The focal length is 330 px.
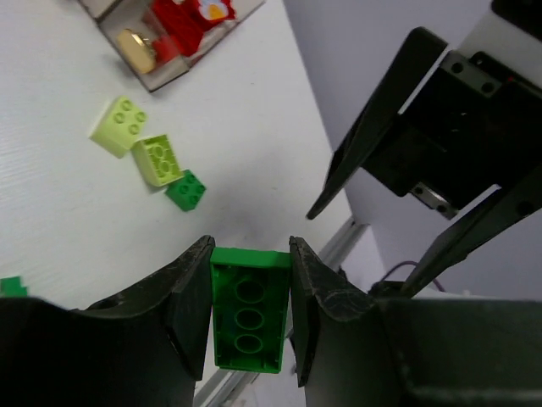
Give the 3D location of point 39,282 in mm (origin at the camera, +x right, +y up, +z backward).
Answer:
(-171, -58, -249)

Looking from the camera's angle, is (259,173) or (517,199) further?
(259,173)

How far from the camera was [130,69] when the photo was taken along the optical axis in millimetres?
340

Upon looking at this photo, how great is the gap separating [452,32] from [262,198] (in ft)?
1.424

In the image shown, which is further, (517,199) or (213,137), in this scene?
(213,137)

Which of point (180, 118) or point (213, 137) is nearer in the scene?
point (180, 118)

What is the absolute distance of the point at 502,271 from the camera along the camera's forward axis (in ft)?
2.166

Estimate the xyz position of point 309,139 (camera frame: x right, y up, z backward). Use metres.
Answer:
(0.083, 0.124, -0.615)

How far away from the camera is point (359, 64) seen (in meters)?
0.645

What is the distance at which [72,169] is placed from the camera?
0.920 ft

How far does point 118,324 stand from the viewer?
0.051 meters

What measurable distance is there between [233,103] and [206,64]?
0.200 ft

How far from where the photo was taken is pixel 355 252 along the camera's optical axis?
0.690m

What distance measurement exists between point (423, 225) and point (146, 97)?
60.7 cm

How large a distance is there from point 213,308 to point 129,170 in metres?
0.228

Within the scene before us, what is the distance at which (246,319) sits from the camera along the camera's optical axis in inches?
5.59

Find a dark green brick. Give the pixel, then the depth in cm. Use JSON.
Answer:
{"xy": [247, 309], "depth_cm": 14.0}

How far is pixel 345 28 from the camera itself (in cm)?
63.3
